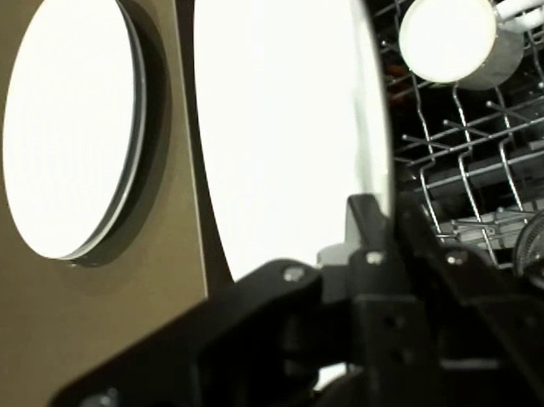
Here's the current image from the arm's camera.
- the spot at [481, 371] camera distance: 0.097 meters
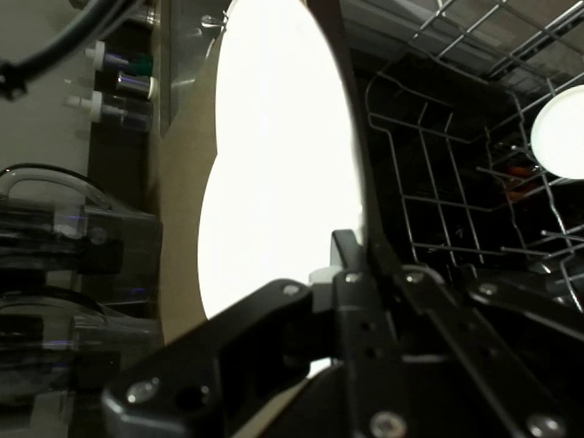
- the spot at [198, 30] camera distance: 0.824 meters
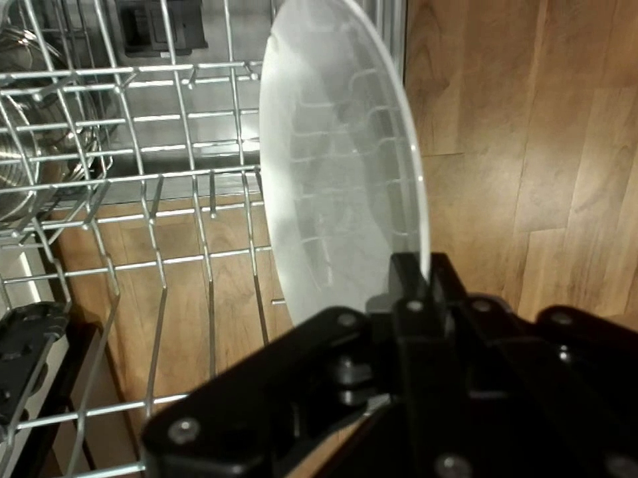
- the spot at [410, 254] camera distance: 0.163 meters
